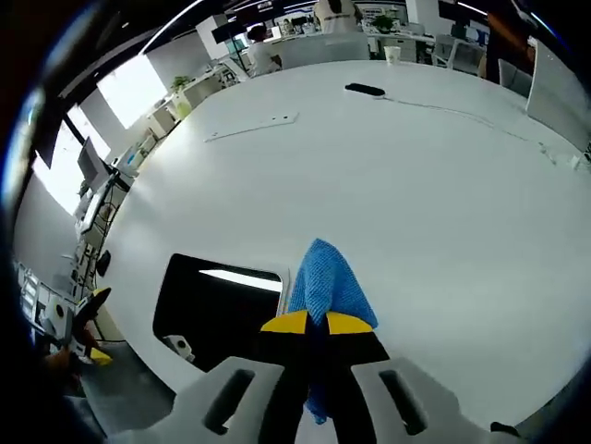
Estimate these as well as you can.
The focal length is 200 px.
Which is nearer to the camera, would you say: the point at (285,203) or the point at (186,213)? The point at (285,203).
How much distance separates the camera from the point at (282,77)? Around 666 millimeters.
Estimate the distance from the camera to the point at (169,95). Around 2803 millimeters.
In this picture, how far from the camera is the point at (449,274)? Around 169 millimeters.
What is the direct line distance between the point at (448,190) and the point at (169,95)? Around 5033 millimeters.
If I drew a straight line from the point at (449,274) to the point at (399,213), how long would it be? Around 98 millimeters.
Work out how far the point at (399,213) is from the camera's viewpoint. Around 224 millimeters.
